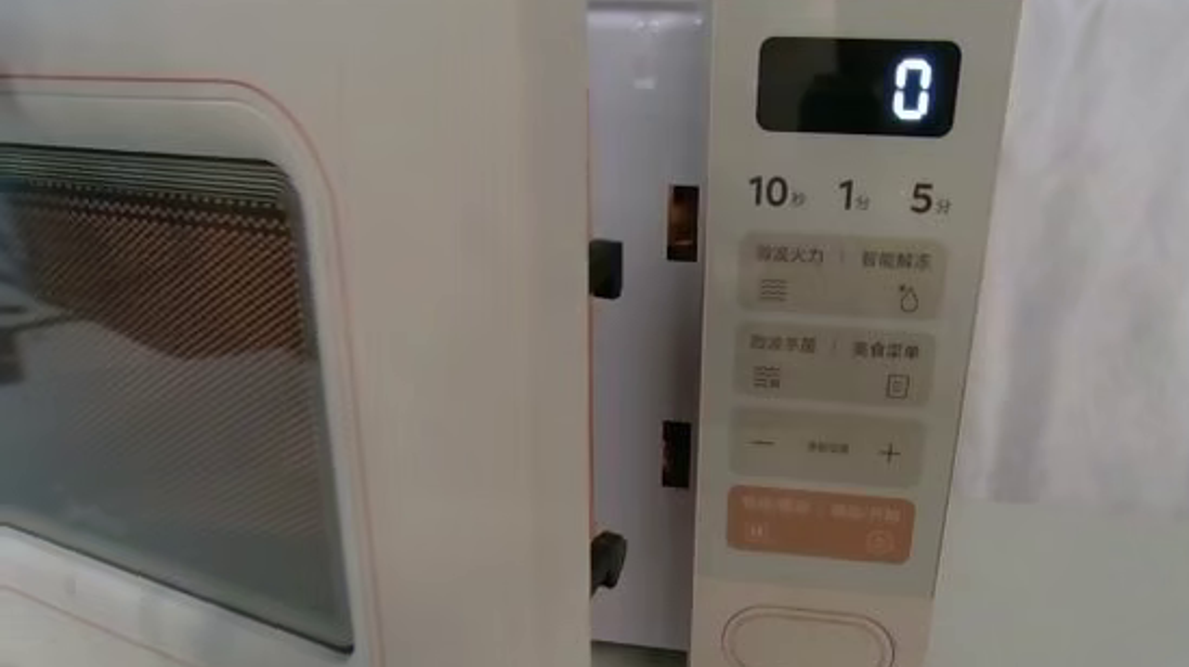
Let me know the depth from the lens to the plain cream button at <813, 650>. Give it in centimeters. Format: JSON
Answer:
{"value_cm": 28.9}
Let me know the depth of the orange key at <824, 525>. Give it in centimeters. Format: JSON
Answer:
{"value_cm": 27.1}
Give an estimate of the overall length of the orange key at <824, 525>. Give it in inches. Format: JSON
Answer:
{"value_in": 2.3}
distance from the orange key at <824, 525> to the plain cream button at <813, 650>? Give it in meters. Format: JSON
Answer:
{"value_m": 0.048}
